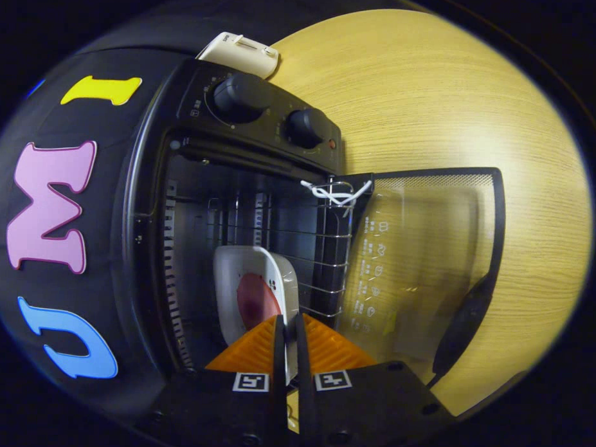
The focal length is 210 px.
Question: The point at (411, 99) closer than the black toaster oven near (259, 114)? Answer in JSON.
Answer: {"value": false}

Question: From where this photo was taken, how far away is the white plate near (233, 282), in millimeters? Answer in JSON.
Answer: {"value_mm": 211}

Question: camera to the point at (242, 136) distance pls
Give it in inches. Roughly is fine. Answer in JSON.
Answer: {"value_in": 4}

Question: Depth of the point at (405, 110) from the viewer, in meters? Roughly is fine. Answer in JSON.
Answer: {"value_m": 0.17}

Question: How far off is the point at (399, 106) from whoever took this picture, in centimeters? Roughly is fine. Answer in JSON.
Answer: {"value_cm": 17}

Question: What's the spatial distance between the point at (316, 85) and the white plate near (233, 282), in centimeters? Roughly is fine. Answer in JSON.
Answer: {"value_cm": 32}

